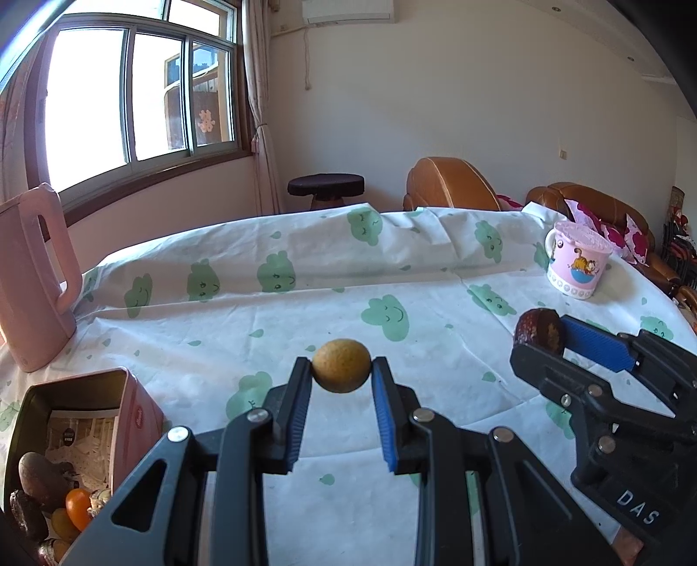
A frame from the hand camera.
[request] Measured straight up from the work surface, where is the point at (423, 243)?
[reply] 34 millimeters
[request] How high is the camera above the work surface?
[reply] 158 millimeters
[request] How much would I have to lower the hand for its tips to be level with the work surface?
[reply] 55 millimeters
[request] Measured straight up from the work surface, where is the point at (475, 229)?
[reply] 44 millimeters
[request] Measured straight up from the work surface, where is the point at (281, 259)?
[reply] 27 millimeters
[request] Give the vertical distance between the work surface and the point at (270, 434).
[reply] 81 millimeters
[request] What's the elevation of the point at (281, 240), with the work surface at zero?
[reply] 42 millimeters
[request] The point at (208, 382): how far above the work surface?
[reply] 0 millimeters
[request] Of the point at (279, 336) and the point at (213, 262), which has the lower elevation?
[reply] the point at (279, 336)
